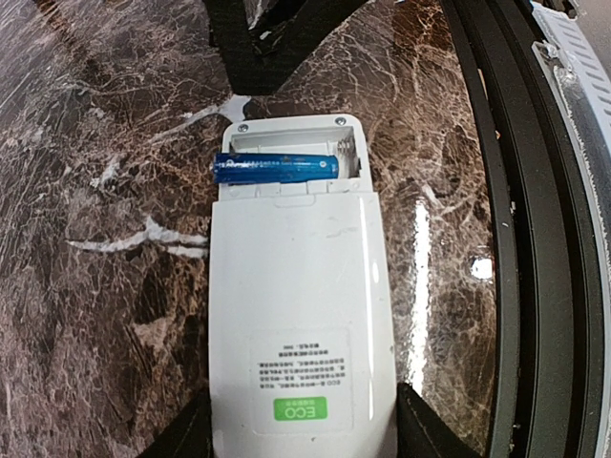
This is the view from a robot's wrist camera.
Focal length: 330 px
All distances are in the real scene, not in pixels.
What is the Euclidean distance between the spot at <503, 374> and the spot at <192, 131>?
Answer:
16.2 cm
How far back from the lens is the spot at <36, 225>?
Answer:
13.0 cm
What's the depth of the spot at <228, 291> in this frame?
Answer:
9.5 cm
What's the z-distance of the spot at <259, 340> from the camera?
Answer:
8.9 cm
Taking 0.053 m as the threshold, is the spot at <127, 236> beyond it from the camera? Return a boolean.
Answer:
true
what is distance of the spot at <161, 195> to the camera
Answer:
12.9 cm
